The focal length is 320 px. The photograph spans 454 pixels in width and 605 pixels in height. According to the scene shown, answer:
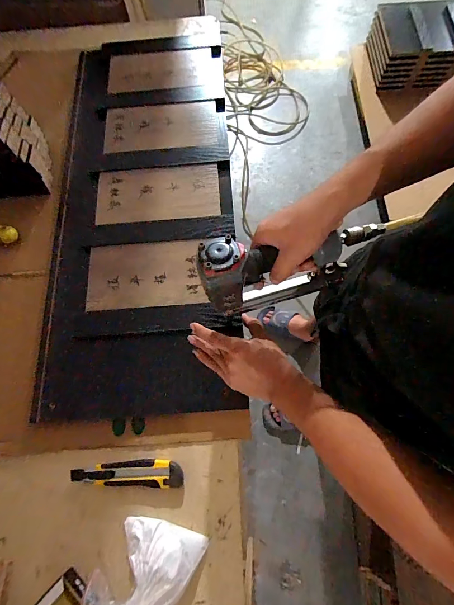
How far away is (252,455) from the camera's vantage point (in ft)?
4.13

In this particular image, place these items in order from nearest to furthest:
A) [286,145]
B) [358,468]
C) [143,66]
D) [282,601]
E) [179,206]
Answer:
[358,468] → [179,206] → [143,66] → [282,601] → [286,145]

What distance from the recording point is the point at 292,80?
1875mm

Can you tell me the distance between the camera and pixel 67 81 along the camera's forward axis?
886 mm

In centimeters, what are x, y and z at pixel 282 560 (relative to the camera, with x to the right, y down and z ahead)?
(20.0, 92.8, 114.6)

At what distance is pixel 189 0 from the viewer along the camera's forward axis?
1.27 meters

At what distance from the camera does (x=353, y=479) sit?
13.19 inches

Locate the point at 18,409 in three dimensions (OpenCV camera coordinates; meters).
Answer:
(-0.357, 0.183, 0.546)

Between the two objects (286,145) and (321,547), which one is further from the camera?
(286,145)

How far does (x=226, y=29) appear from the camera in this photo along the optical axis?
201.4cm

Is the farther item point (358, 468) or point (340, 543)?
point (340, 543)

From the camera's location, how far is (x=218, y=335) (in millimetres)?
506

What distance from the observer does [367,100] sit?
1.65 m

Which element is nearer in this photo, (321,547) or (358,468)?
(358,468)

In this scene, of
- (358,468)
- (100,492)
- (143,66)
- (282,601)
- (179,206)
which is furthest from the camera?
(282,601)

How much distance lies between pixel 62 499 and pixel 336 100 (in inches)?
84.60

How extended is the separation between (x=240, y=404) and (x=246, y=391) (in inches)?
1.19

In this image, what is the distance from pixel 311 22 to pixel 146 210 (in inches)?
88.62

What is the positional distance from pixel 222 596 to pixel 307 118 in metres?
2.01

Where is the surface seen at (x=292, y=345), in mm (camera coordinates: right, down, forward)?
(286, 186, 1389)

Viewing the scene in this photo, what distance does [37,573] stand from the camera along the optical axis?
46.5cm

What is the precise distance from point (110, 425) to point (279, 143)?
1.68 m

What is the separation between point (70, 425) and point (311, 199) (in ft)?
1.70
